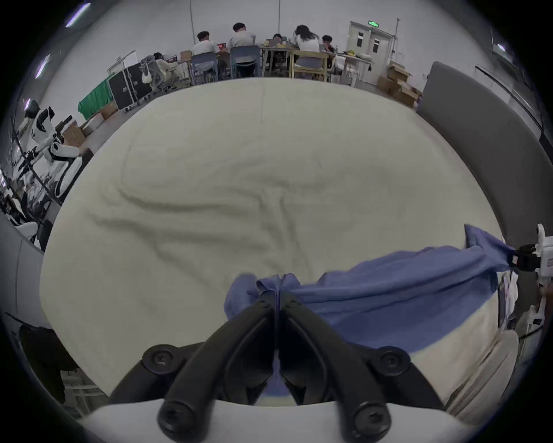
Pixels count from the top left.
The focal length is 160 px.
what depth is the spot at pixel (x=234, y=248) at I'd say 21.4 cm.
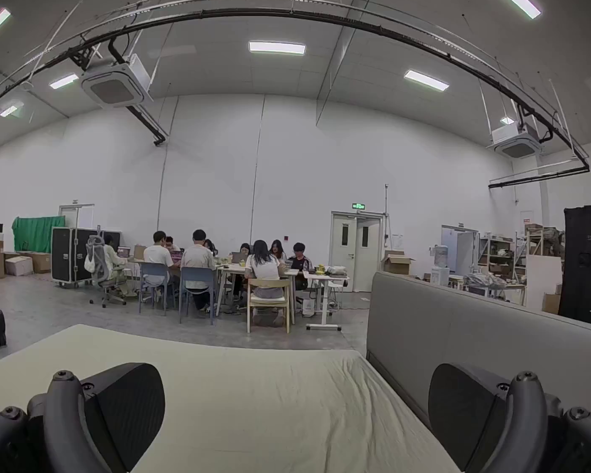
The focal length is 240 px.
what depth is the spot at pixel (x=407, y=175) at I'd say 661.4 cm.
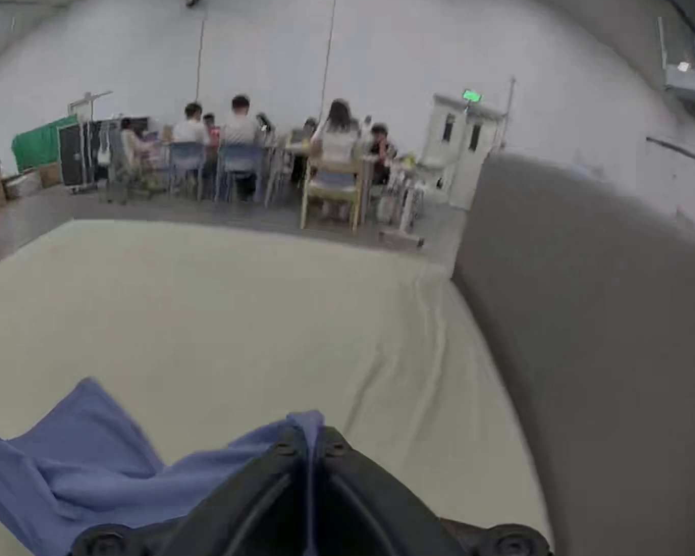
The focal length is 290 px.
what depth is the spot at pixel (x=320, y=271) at I'd say 96.9 cm.
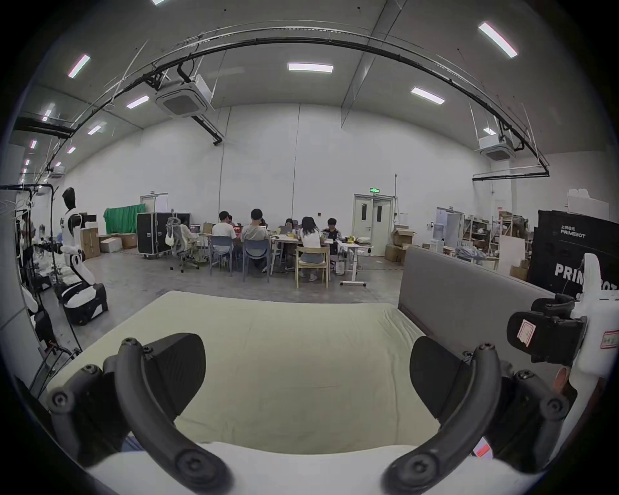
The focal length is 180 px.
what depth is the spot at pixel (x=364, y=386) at I'd say 60.5 cm.
